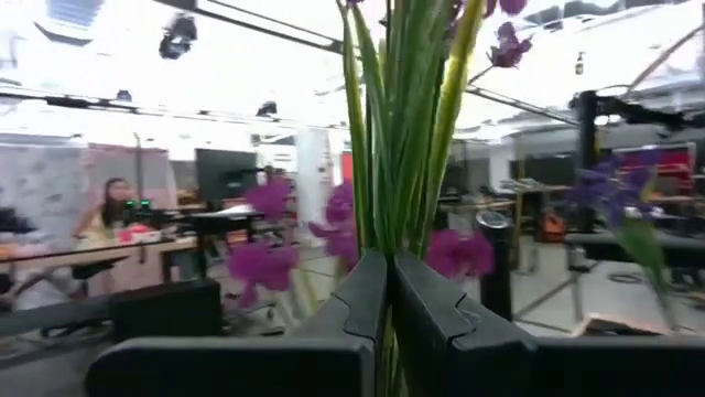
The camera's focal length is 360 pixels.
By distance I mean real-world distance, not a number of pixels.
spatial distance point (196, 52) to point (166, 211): 1.35 metres
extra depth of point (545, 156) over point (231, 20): 2.08 metres
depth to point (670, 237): 0.84 metres
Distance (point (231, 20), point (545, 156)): 4.10 metres
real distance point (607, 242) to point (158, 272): 2.54 metres
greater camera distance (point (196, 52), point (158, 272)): point (196, 52)
